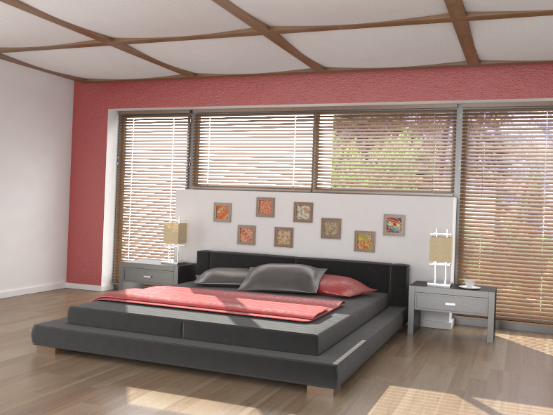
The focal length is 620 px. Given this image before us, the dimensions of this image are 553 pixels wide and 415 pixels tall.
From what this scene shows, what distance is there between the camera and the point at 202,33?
476 cm

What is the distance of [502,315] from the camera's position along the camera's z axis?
5.74 m

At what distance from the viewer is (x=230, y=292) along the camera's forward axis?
5.07 m

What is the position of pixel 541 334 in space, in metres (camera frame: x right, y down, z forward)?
(2.37, 1.14, 5.57)

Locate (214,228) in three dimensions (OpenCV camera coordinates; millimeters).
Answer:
(-652, 221, 6546)

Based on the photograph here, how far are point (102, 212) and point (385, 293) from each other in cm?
346

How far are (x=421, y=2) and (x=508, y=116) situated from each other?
2.39 meters

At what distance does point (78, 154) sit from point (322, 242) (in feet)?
10.4

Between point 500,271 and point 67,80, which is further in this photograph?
point 67,80

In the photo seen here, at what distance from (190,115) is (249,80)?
35.3 inches

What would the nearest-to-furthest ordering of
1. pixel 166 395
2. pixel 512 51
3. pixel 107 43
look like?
pixel 166 395 → pixel 512 51 → pixel 107 43

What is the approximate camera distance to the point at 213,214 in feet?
21.5

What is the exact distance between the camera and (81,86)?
7316mm

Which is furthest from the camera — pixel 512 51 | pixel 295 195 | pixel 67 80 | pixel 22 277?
pixel 67 80

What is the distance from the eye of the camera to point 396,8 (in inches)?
154

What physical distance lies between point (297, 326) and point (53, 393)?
147 cm

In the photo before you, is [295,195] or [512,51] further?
[295,195]

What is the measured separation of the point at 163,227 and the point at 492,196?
326cm

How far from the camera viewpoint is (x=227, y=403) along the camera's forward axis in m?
3.36

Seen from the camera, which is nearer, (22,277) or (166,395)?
(166,395)

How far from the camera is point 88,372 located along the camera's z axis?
3.86 metres

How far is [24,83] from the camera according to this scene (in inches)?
261

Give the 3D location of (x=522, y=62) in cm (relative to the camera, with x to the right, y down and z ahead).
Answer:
(210, -123, 528)
